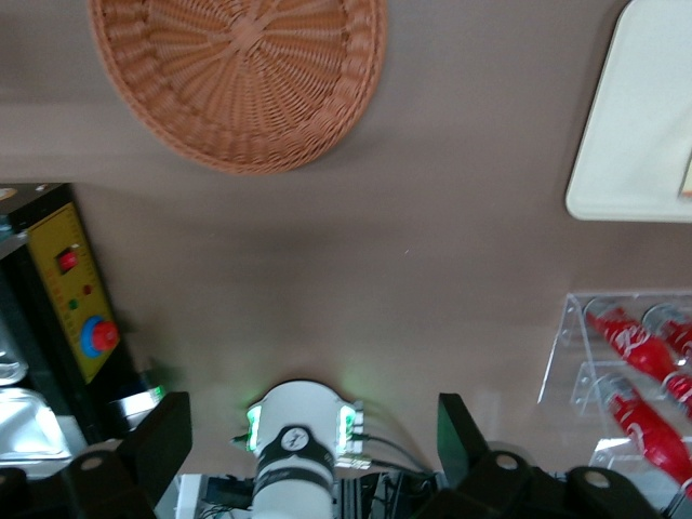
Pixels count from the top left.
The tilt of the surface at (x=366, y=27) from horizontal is 54°.
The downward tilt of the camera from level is 62°.
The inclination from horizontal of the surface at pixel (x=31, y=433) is 4°.
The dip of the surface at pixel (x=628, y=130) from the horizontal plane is 0°.
